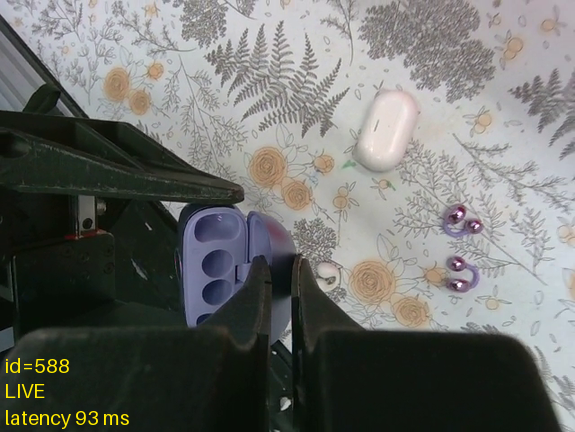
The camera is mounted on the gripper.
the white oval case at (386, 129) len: 6.7 centimeters.
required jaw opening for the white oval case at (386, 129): 4.0 centimeters.
